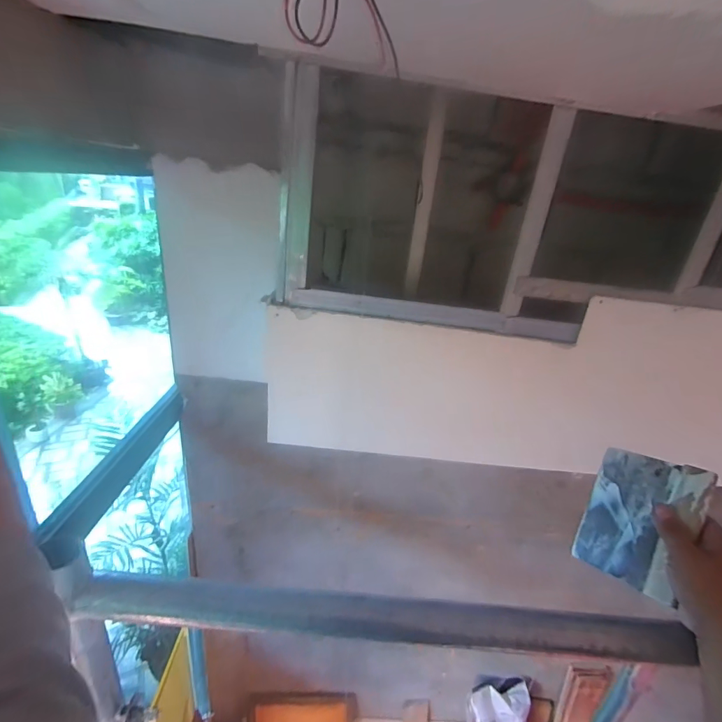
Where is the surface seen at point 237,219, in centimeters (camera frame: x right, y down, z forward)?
(-36.7, -42.3, 122.1)

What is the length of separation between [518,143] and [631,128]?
274 mm

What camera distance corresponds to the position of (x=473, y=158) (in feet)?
3.862

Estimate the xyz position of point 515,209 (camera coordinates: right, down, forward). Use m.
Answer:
(0.473, -0.463, 1.220)

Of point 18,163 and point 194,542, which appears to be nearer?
point 18,163

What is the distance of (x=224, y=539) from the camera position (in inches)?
67.01

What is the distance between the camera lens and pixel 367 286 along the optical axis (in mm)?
1259

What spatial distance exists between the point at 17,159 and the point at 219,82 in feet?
1.633

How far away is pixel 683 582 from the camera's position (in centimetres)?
38.1

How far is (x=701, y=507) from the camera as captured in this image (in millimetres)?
408

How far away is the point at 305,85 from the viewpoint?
79.3cm

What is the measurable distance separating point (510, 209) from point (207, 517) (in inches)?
64.37

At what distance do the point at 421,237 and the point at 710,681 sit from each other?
90.6 cm

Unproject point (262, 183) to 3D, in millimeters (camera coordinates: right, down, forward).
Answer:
(-279, -504, 1159)

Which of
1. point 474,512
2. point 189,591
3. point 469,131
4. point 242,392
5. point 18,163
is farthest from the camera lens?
point 474,512

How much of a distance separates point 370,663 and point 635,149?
2475 mm

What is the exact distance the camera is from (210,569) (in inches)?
66.19

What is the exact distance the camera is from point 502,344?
3.301ft

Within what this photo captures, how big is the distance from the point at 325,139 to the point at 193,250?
0.525 meters

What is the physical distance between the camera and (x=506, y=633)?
0.370 meters

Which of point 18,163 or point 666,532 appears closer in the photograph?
point 666,532

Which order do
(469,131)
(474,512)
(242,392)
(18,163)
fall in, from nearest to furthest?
1. (18,163)
2. (469,131)
3. (242,392)
4. (474,512)

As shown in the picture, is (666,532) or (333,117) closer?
(666,532)
